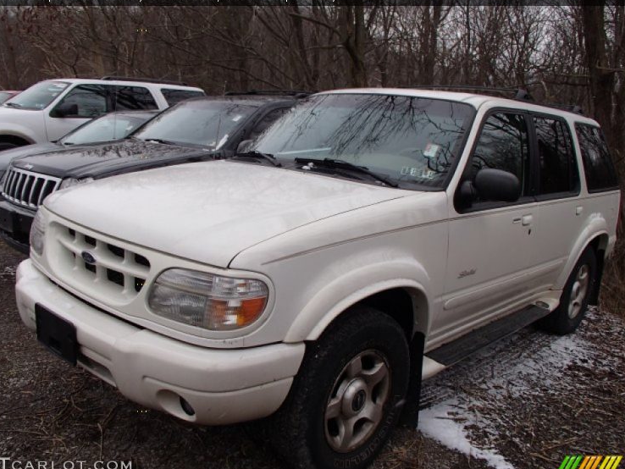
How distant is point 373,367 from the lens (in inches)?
103

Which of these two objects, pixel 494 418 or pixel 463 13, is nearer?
pixel 494 418

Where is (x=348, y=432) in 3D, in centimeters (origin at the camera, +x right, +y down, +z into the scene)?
(17, 93, 254)

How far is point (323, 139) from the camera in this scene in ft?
11.4

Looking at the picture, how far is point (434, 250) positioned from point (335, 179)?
0.67m

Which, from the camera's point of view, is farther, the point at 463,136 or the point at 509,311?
the point at 509,311

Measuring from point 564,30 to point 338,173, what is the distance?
12.1m

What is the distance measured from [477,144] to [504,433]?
168 cm

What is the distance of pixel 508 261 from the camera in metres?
3.44

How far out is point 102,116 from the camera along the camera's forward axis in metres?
7.34

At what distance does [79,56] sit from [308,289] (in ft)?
60.2

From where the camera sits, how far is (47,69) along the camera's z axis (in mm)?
20970

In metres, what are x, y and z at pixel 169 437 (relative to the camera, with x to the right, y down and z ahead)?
(-0.75, 1.06, 2.80)

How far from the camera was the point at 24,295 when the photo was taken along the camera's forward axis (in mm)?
2664

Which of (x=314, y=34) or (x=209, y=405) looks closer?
(x=209, y=405)

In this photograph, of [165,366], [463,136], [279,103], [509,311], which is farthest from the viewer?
[279,103]

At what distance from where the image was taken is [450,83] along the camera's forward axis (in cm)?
1456

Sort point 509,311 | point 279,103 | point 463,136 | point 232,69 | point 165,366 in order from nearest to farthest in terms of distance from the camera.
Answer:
point 165,366 → point 463,136 → point 509,311 → point 279,103 → point 232,69

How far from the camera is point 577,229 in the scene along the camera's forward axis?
427 cm

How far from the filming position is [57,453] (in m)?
2.63

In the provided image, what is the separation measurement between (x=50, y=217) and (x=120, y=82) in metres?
6.58

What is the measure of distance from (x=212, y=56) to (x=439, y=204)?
14783 mm

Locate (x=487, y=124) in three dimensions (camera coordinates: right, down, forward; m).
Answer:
(1.07, -0.67, 3.34)
